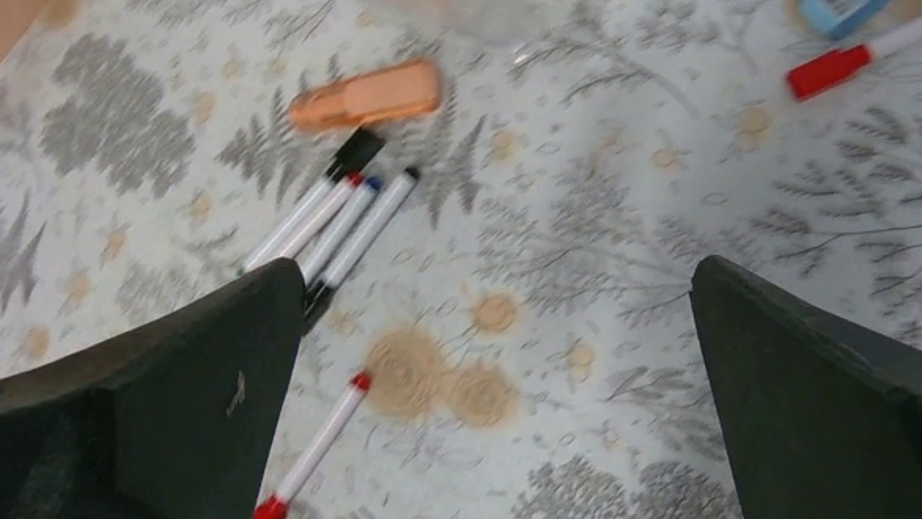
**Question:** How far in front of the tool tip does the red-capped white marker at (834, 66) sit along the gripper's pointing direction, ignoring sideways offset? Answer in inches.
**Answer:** The red-capped white marker at (834, 66) is 5.6 in ahead.

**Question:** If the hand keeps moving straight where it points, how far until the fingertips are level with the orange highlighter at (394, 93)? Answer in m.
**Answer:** The orange highlighter at (394, 93): 0.174 m.

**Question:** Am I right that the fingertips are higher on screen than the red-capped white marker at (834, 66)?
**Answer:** No.

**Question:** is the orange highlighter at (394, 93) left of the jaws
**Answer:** yes

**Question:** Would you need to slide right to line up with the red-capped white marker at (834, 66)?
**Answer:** yes

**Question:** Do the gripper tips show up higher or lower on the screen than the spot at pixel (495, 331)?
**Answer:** The gripper tips are higher in the photo.

